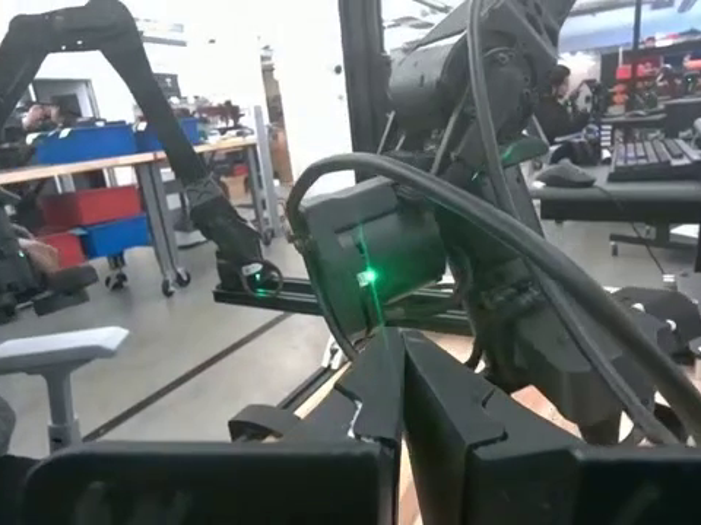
Measured in 3D, the distance from pixel (345, 422) to pixel (184, 404) is 6.6 feet.
Measured in 3D, the distance from pixel (322, 381) to pixel (303, 333) is 6.5 feet.
Measured in 3D, the distance from pixel (95, 82) to pixel (186, 48) is 2.8 feet.
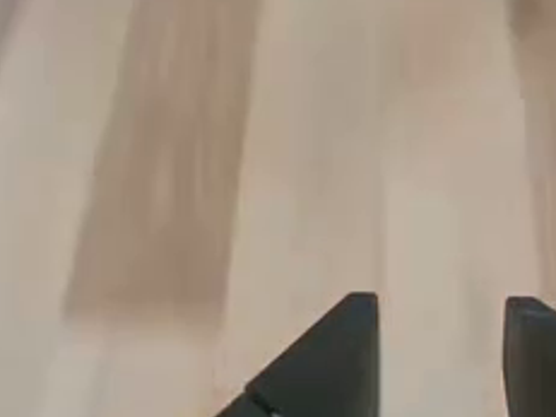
Measured in 3D, the distance from pixel (3, 374) to pixel (217, 389) is 0.2 feet.
Measured in 3D, the distance from pixel (42, 283) to pixel (549, 283) is 0.5 feet.
Measured in 3D, the distance from pixel (90, 141) to pixel (253, 403) is 0.7 feet.
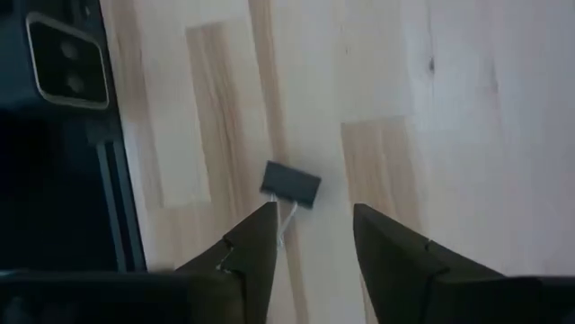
Measured in 3D, the distance from pixel (528, 219) to pixel (163, 54) is 0.8 feet.
Measured in 3D, the distance from pixel (120, 47) to pixel (535, 148) is 0.9 feet.
Measured in 3D, the distance from pixel (141, 39) to pixel (341, 101) is 0.4 feet.
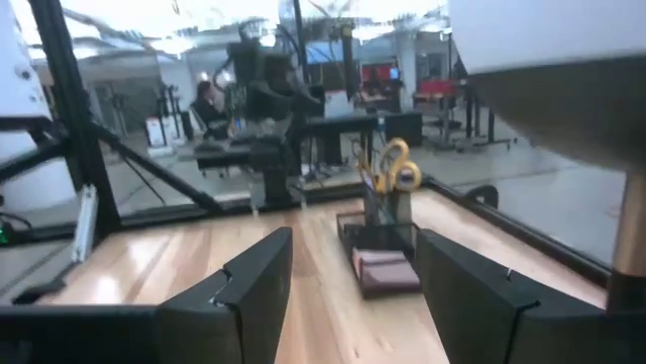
Measured in 3D, the distance from pixel (591, 160) to pixel (325, 206) is 2.0 feet.
Measured in 3D, the distance from pixel (451, 300) to pixel (343, 59) is 5.3 feet.
Measured in 3D, the distance from pixel (207, 325) to pixel (559, 201) is 11.5 feet.
